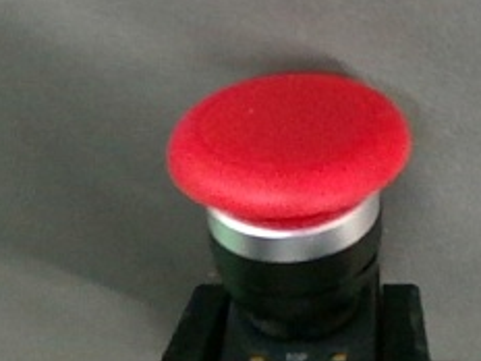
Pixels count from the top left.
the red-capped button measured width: 0.037m
